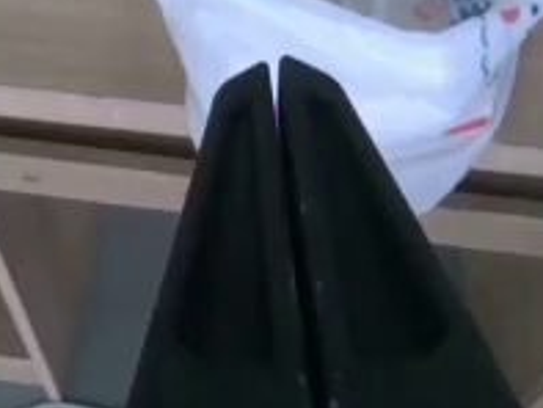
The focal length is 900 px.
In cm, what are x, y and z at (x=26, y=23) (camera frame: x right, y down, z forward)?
(-14.0, -10.2, 49.6)

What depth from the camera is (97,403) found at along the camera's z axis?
43.60 inches

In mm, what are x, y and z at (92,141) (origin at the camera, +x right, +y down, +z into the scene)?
(-116, -40, 574)

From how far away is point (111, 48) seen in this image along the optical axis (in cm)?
49.2

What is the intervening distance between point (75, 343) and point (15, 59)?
70.4 centimetres

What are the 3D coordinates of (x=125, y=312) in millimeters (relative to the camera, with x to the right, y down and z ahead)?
(-189, 138, 1161)

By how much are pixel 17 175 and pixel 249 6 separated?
0.245 metres

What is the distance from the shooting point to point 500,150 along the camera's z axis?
493mm

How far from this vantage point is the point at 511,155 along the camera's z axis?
49.5 centimetres

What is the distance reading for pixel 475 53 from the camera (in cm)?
40.3

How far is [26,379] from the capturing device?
108.0 centimetres

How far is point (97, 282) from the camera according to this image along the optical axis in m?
1.174

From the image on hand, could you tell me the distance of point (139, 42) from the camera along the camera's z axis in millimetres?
496

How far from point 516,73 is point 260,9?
17.7 cm

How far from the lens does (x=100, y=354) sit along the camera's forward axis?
1.132 meters
